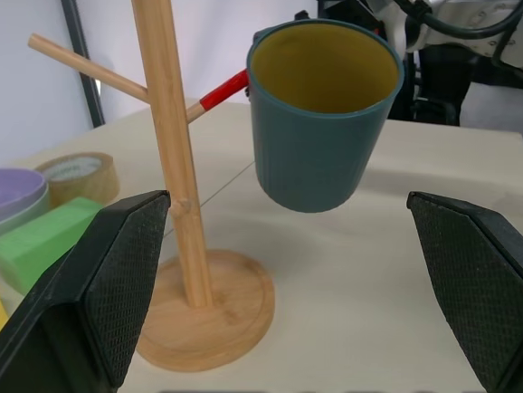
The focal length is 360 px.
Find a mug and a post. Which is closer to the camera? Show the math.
Mug: pixel (321, 121), depth ≈ 18.5 cm
Post: pixel (170, 130), depth ≈ 22.6 cm
Comparison: 18.5 < 22.6
Closer: mug
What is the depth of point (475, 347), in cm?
7.1
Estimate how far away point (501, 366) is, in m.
0.06
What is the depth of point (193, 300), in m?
0.29
